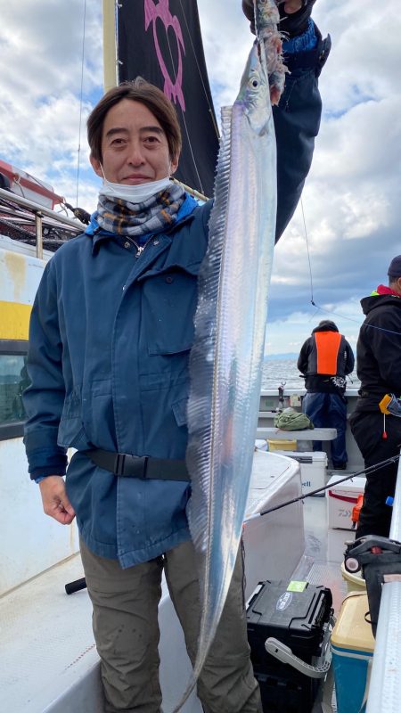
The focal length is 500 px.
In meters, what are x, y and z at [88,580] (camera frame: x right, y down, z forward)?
(-0.39, 0.78, 1.72)

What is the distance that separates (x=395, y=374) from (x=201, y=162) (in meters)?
4.91

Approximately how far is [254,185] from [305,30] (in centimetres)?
62

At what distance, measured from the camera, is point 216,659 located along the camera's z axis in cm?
165

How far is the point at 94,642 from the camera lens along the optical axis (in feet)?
7.42

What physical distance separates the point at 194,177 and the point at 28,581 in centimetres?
592

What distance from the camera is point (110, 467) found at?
160 cm

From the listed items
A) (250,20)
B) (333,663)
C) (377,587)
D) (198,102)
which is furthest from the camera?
(198,102)

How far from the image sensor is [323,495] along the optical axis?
280 inches

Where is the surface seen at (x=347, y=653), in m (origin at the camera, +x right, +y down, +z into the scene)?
(0.69, 1.40, 2.33)

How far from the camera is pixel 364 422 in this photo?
4648mm

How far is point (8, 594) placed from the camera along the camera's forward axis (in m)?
3.03

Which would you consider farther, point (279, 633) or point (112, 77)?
point (112, 77)

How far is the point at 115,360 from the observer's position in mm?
1580

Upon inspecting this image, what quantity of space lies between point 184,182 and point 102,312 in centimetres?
579

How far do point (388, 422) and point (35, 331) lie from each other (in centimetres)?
352

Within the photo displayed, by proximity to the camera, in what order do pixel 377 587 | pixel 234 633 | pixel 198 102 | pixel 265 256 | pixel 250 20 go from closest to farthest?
pixel 265 256 < pixel 250 20 < pixel 234 633 < pixel 377 587 < pixel 198 102

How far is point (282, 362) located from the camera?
52.5 m

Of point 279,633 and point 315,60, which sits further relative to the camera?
point 279,633

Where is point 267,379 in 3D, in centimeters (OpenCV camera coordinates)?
(282, 95, 2078)

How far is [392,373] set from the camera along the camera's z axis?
439 cm

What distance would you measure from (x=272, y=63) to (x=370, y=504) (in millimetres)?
3922

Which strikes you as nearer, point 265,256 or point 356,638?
point 265,256
